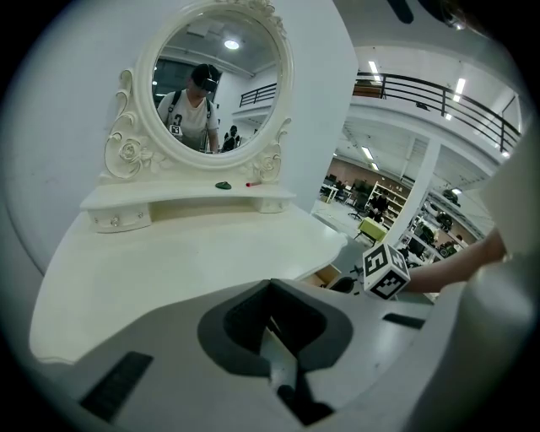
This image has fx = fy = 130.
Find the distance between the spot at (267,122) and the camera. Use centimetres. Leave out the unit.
46.1
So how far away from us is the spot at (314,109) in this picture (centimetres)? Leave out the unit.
54.8
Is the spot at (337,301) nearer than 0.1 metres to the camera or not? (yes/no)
yes
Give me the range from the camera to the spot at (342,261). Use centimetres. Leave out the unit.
167.4
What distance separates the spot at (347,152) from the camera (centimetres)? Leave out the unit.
396.3
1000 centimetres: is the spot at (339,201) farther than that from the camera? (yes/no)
no
